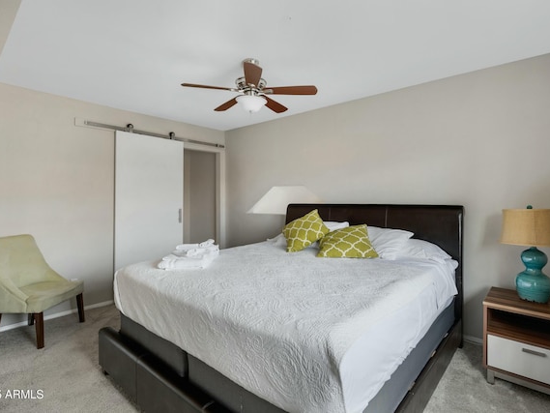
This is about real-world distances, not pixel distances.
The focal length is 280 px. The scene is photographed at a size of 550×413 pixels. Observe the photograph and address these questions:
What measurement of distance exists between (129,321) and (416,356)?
1.95 metres

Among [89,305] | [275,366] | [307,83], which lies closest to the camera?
[275,366]

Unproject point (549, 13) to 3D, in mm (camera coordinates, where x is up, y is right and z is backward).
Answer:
(1233, 1753, -1754)

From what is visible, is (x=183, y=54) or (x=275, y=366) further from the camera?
(x=183, y=54)

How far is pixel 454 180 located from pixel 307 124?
6.40 ft

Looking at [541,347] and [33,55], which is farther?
[33,55]

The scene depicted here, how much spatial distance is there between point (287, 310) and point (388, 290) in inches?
24.4

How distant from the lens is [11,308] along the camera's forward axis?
2.55 metres

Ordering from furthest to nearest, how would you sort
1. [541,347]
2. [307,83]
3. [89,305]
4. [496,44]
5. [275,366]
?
[89,305]
[307,83]
[496,44]
[541,347]
[275,366]

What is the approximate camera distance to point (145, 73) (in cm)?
275

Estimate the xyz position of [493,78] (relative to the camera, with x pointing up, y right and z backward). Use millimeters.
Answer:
(1138, 1950, -2469)

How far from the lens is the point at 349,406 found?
101cm

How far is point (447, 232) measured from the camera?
8.42 feet

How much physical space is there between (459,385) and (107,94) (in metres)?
4.27

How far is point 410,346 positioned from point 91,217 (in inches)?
146

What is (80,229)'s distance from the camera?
352cm

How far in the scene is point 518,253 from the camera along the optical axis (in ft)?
7.69

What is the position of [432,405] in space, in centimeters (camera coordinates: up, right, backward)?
(-127, 100, -177)

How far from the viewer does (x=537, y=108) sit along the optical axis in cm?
226

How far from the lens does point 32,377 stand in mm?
2157

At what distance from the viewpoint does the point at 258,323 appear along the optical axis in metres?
1.26

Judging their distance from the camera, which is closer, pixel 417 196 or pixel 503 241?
pixel 503 241

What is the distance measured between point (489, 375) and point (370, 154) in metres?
2.27
